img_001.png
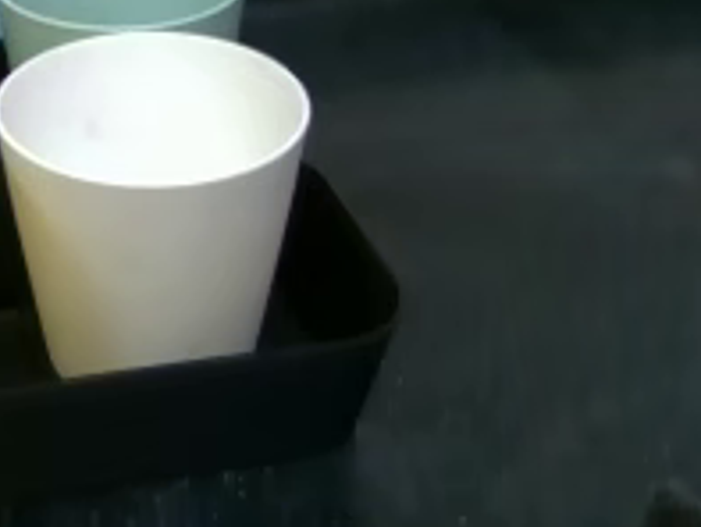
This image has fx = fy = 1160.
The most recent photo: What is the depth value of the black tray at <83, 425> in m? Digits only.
0.267
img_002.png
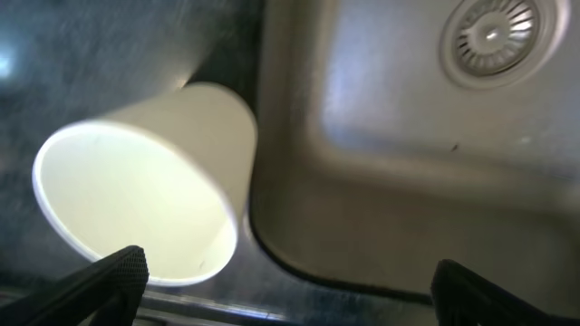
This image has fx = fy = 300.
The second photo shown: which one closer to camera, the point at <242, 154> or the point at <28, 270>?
point at <242, 154>
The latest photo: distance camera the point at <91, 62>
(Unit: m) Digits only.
0.177
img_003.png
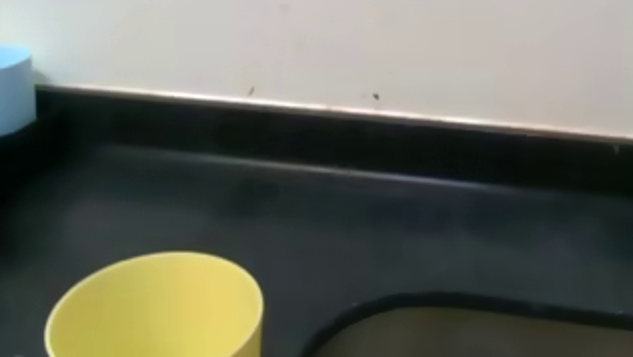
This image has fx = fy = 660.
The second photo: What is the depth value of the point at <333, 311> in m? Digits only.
0.267
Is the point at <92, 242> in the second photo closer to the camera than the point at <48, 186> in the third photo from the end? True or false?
true
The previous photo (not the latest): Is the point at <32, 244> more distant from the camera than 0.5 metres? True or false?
false
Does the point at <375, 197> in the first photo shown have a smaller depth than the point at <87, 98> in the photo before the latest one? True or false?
false
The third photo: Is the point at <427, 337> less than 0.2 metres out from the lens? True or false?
false
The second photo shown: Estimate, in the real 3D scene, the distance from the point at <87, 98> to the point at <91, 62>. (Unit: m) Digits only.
0.024
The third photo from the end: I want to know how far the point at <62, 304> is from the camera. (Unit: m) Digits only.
0.276
